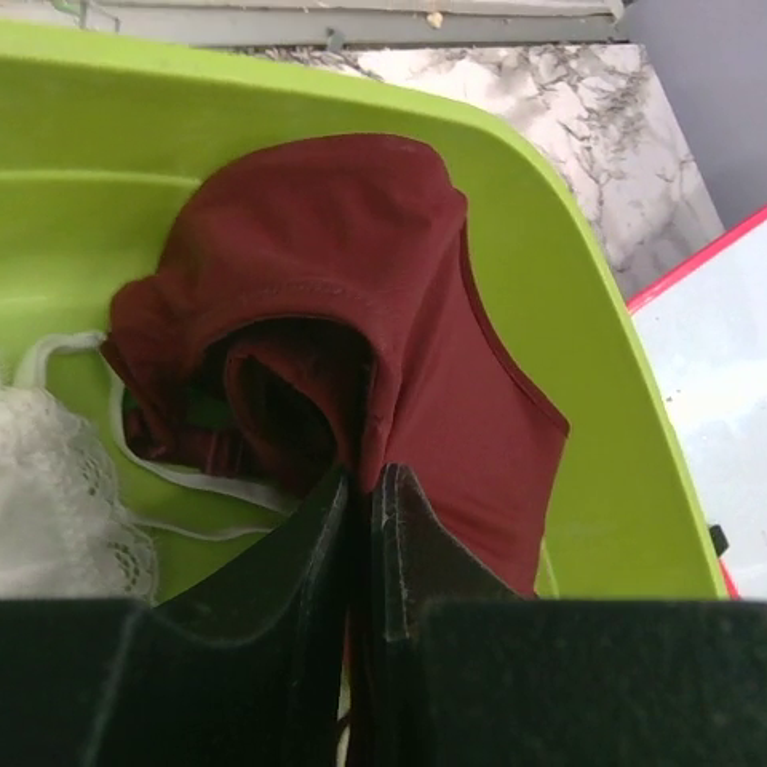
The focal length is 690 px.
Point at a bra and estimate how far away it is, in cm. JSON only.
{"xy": [387, 272], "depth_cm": 15.3}
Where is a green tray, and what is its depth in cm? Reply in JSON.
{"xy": [3, 208], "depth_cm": 16.1}
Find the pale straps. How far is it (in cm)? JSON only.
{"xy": [179, 472], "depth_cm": 20.3}
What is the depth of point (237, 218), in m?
0.17
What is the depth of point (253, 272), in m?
0.15
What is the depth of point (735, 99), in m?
0.58
